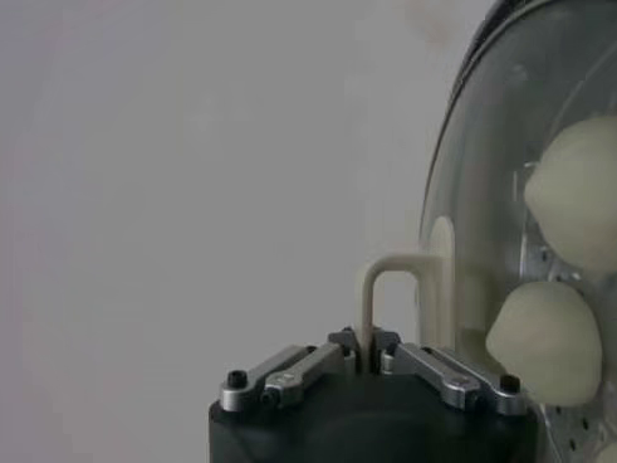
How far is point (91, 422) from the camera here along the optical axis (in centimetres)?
52.6

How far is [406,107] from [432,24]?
0.12 meters

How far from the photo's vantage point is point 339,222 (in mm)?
541

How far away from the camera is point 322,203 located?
0.54 meters

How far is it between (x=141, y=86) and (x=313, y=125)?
22.7cm

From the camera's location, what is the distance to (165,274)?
541mm

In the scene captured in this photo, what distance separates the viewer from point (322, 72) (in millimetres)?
552

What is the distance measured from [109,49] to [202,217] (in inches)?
9.79

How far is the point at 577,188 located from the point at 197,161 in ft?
1.52

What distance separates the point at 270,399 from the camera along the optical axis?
0.16m

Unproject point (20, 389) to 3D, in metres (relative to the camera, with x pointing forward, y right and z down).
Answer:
(0.531, -0.349, 0.192)

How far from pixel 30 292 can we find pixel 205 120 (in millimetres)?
304

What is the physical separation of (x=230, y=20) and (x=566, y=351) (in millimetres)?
547

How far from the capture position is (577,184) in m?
0.17

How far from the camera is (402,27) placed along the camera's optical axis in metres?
0.55

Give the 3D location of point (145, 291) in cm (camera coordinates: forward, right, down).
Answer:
(53.9, -20.4, 7.5)

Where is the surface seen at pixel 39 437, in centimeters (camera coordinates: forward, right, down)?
(52.6, -32.5, 25.0)

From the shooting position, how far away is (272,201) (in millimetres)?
544
